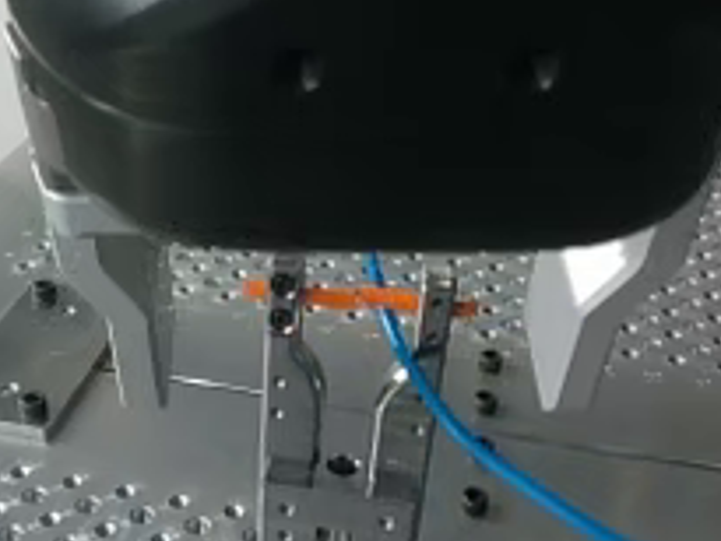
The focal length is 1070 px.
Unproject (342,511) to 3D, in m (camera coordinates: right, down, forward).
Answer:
(-0.003, 0.046, 0.203)

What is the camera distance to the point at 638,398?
0.44 metres

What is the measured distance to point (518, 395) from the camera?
439 mm

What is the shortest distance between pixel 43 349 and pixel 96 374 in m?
0.03

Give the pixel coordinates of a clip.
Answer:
(356, 409)

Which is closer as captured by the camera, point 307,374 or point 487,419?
point 307,374

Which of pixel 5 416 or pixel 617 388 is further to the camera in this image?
pixel 617 388

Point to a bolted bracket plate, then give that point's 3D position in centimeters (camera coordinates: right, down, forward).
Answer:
[12, 370], at (-14.0, 4.0, 42.1)

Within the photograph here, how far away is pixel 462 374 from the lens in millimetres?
451

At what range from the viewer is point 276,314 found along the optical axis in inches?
7.40

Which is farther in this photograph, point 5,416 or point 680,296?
point 680,296

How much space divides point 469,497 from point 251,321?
141 millimetres

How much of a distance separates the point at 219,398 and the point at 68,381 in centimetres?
6.1

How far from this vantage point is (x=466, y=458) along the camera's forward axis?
1.321 feet

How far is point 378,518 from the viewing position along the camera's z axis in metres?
0.20

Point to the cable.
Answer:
[504, 476]

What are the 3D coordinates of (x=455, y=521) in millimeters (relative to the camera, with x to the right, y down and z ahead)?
(33, 88, 372)

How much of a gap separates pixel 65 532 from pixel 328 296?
20.8 centimetres

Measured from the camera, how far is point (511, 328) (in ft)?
1.59

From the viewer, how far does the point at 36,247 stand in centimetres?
51.9
